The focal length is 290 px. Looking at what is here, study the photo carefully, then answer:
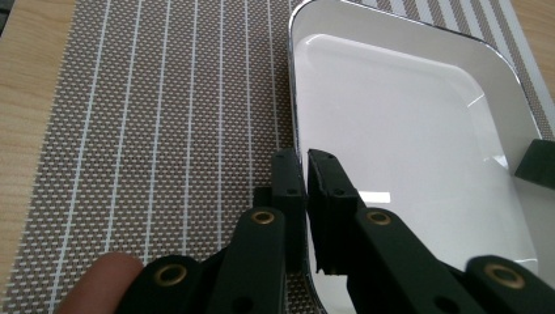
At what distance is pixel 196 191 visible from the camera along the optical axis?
0.369ft

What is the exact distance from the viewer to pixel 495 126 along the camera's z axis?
0.177m

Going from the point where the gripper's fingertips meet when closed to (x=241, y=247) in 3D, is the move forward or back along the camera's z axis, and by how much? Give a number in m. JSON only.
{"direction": "back", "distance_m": 0.057}

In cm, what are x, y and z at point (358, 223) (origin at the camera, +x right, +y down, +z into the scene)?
(1.9, 1.5, 6.6)

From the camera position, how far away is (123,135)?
11.1cm

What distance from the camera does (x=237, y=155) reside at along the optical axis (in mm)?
122

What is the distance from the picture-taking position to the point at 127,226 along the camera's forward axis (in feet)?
0.333

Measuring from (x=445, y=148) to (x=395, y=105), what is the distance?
37 millimetres

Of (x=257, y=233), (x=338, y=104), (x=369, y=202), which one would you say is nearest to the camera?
(x=257, y=233)

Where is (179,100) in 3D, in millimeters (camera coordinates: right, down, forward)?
(-42, -25, 123)

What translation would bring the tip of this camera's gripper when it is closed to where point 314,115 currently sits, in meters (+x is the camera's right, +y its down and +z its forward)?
(0.008, -0.027, 0.021)

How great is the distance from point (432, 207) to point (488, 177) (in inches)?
2.15

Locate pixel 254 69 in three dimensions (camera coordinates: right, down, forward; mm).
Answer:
(-11, -43, 139)

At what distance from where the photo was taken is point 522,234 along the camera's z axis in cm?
15.5

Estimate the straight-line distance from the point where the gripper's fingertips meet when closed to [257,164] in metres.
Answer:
0.021

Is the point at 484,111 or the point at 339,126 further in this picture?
the point at 484,111

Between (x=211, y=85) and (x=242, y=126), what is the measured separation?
0.024m

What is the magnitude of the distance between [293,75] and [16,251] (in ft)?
0.361

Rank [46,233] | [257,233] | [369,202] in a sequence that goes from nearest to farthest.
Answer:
[257,233]
[46,233]
[369,202]

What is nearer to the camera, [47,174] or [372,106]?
[47,174]

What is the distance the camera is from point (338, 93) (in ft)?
0.490

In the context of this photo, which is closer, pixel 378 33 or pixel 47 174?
pixel 47 174

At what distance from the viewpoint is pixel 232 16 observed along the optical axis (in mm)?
146

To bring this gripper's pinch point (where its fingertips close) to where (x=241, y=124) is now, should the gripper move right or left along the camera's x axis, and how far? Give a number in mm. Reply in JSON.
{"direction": "left", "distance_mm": 26}

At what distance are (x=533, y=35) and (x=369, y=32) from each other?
172 millimetres

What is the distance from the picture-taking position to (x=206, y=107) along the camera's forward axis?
12.5 centimetres

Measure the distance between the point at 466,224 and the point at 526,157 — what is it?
5.8 centimetres
